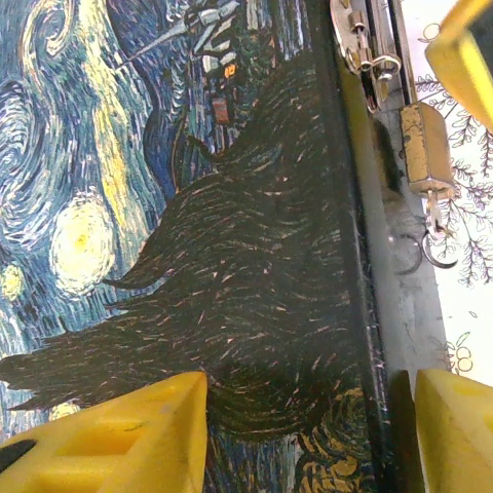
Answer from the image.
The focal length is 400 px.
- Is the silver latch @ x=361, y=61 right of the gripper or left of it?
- Right
